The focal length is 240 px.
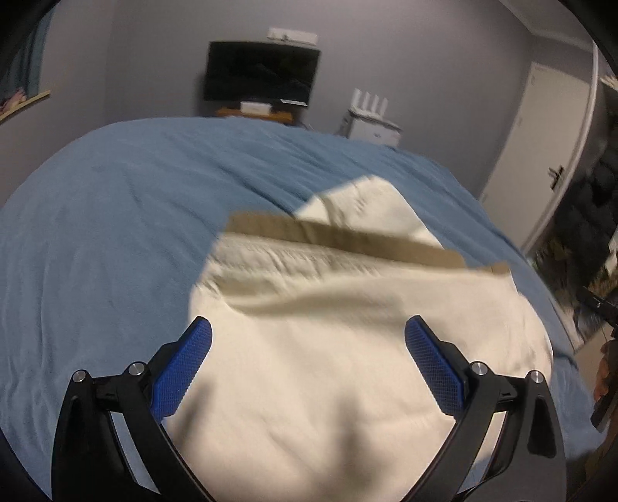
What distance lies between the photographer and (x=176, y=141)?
22.00 inches

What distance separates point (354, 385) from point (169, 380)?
0.172 metres

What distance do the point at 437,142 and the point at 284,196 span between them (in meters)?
1.770

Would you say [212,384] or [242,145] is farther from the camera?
[242,145]

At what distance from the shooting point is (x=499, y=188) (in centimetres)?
172.2

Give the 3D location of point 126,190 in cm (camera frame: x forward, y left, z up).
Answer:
(36.4, 36.3, 12.5)

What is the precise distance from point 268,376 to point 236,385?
30 millimetres

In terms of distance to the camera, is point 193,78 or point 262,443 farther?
point 193,78

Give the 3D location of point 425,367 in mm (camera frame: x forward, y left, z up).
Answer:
(86, -51, -50)

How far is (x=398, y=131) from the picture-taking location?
1369 mm

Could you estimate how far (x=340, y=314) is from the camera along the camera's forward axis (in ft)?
0.732

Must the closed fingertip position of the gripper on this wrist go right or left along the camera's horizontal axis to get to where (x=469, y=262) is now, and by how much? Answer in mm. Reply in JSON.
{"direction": "right", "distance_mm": 336}

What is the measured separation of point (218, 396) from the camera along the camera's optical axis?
0.171 meters

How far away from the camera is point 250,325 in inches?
8.67

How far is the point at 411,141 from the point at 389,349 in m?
1.821

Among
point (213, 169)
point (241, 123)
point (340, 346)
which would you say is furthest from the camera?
point (241, 123)

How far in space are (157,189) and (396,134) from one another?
148.5 centimetres

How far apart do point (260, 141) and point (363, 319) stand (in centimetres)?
59.2

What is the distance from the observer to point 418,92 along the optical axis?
1322mm

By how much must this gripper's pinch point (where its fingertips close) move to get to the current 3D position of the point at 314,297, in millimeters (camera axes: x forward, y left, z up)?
(95, -6, -8)

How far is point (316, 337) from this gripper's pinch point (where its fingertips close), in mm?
96

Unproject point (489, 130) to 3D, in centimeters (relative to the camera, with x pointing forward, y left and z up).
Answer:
(148.3, -164.7, 111.1)

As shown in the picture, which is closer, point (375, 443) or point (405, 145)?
point (375, 443)

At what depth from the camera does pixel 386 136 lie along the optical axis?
1.384 m

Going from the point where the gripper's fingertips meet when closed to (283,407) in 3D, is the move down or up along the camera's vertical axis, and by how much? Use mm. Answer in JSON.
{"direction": "down", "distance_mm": 98}

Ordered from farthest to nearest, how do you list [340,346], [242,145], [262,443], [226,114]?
1. [226,114]
2. [242,145]
3. [340,346]
4. [262,443]

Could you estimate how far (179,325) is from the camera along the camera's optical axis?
0.765 ft
